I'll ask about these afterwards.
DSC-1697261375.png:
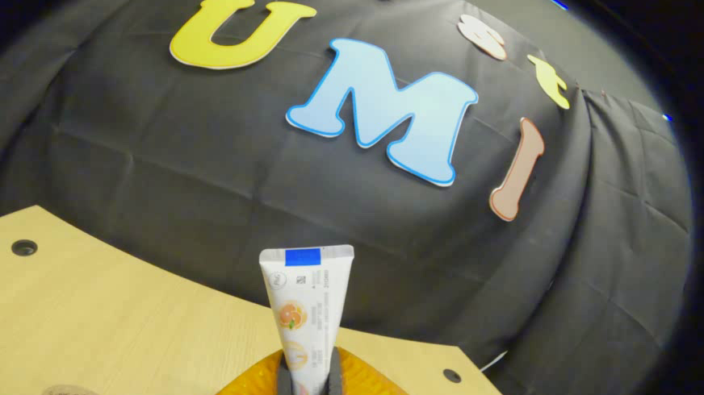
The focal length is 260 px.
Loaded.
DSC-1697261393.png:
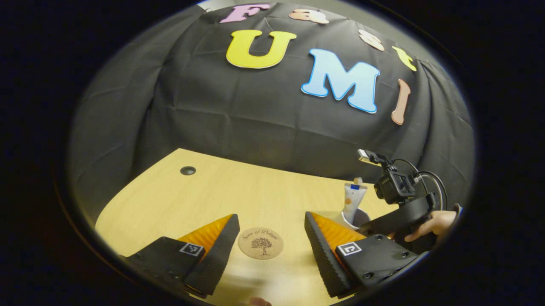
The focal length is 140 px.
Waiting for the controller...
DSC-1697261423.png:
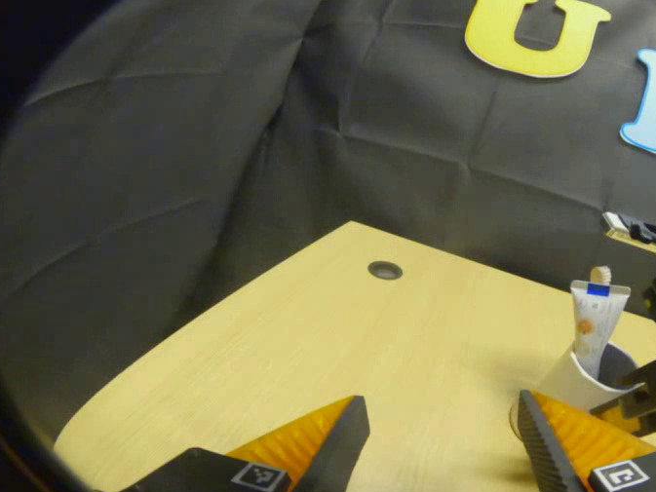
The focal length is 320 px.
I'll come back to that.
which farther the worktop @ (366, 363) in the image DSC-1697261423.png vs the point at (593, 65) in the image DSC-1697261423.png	The point at (593, 65) in the image DSC-1697261423.png.
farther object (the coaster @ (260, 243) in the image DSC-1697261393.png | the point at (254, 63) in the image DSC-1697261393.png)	The point at (254, 63) in the image DSC-1697261393.png.
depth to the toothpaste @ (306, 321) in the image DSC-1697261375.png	8.7 cm.
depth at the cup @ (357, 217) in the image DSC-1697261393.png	26.5 cm.
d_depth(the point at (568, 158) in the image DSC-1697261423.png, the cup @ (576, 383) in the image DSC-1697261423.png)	34.8 cm.
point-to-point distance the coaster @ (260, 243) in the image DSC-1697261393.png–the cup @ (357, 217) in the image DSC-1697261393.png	24.7 cm.
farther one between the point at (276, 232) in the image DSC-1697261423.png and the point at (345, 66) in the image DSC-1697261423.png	The point at (276, 232) in the image DSC-1697261423.png.
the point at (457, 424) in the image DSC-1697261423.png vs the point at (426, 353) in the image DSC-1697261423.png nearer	The point at (457, 424) in the image DSC-1697261423.png.
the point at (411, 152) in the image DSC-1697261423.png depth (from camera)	75.9 cm.
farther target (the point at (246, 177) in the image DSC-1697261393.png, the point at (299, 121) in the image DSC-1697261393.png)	The point at (299, 121) in the image DSC-1697261393.png.
